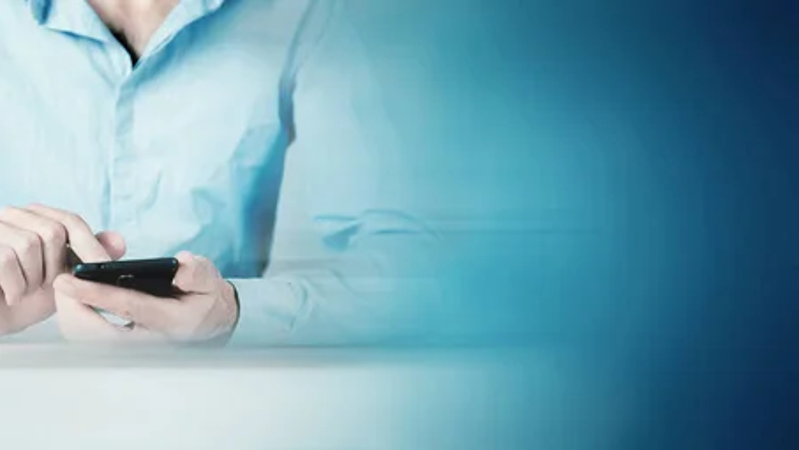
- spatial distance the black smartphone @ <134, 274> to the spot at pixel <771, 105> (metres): 0.76
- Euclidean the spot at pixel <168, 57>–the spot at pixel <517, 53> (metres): 0.38
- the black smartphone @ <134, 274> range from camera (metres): 1.74
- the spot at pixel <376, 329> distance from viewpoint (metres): 1.89
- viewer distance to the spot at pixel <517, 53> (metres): 1.97
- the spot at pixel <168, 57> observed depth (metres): 1.90
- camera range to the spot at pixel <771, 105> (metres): 2.00
